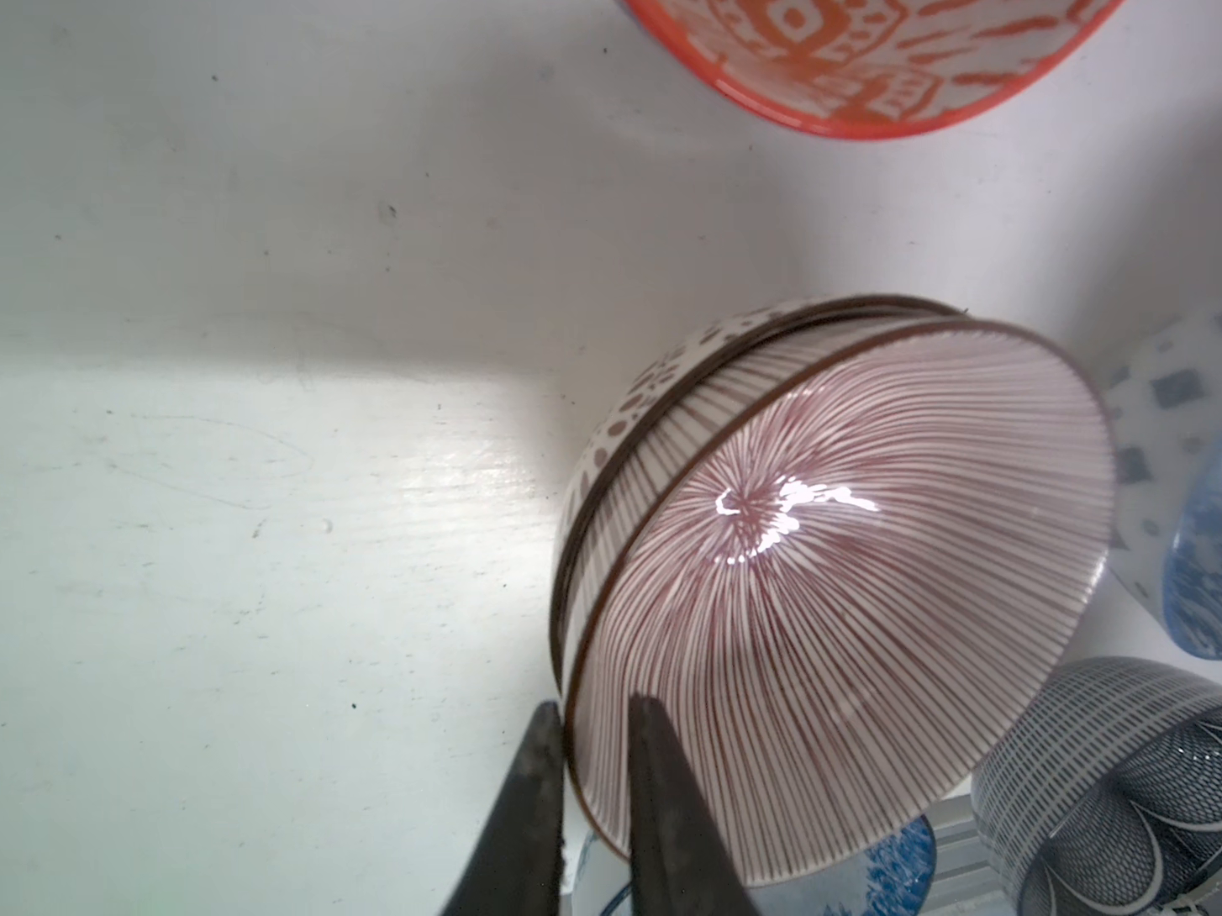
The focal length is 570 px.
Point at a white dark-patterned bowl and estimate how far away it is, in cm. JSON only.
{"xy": [835, 556], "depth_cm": 14.8}
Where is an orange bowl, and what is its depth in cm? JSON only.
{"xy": [869, 21], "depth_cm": 11.3}
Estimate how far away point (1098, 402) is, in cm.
9.8
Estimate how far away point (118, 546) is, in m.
0.136
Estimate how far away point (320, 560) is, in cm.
15.0
